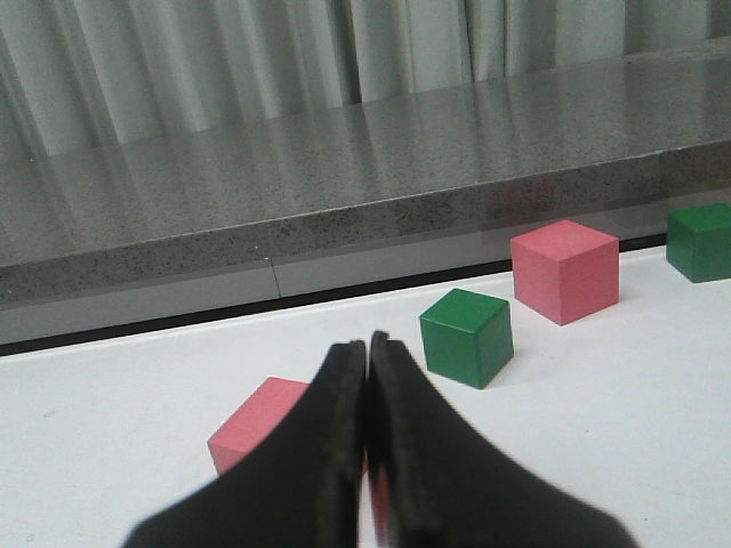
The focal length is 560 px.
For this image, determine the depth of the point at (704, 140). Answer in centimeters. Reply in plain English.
From where the picture was taken, the point at (704, 140) is about 51.9cm away.
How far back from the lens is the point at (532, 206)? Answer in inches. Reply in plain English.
The point at (532, 206) appears at a camera distance of 20.7in.
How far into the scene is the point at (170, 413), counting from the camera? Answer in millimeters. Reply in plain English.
Looking through the camera, the point at (170, 413) is about 436mm away.
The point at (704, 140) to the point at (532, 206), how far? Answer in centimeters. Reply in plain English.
Going straight from the point at (704, 140) to the point at (532, 206) covers 16.4cm.
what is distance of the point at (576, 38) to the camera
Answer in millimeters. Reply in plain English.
The camera is separated from the point at (576, 38) by 1114mm.
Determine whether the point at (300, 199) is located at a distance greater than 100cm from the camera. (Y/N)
N
